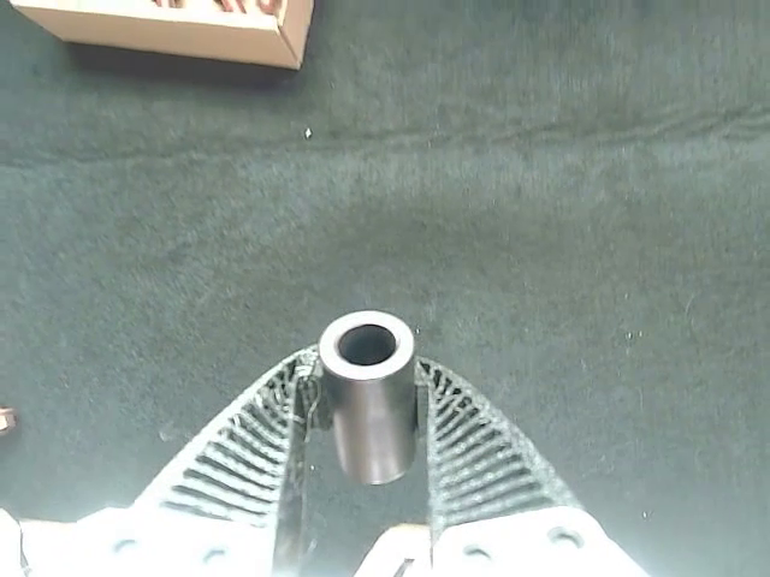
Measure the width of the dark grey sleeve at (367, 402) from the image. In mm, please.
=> 21 mm wide.
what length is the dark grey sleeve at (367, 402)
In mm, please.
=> It measures roughly 43 mm.
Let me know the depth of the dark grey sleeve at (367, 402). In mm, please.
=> Depth: 115 mm.
